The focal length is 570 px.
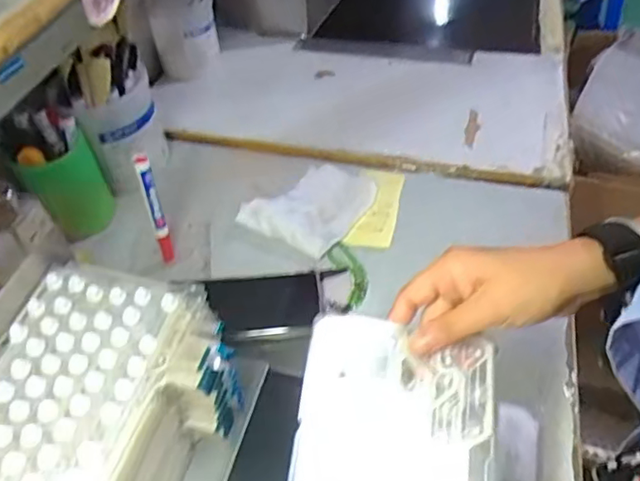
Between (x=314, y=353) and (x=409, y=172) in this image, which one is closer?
(x=314, y=353)

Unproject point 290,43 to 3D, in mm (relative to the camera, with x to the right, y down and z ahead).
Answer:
(-50, -336, 966)

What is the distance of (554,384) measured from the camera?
0.535 metres

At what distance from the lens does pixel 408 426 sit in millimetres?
364

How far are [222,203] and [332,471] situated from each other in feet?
1.369

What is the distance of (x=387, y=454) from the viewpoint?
1.179 ft

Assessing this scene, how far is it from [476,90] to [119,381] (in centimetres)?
68.8

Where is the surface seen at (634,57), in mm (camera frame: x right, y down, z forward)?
(686, -398, 1233)

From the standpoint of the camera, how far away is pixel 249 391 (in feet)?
1.801

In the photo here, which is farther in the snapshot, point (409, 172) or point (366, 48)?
point (366, 48)

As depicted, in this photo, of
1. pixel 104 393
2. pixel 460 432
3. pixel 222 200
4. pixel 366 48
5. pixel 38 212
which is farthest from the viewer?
pixel 366 48

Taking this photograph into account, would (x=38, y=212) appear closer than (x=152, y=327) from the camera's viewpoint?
No

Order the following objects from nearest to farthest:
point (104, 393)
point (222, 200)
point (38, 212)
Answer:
point (104, 393)
point (38, 212)
point (222, 200)

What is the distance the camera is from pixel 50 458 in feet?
1.210

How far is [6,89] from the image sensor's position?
0.293 metres

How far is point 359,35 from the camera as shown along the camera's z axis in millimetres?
1269

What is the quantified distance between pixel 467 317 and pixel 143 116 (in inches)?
19.36

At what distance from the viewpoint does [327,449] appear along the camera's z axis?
364 mm

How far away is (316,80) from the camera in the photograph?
916 mm

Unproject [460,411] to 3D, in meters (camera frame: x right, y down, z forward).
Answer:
(0.089, 0.108, 0.358)

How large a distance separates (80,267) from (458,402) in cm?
32.1

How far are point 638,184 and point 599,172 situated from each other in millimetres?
71

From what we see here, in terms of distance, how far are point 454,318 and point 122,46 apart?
0.511 m
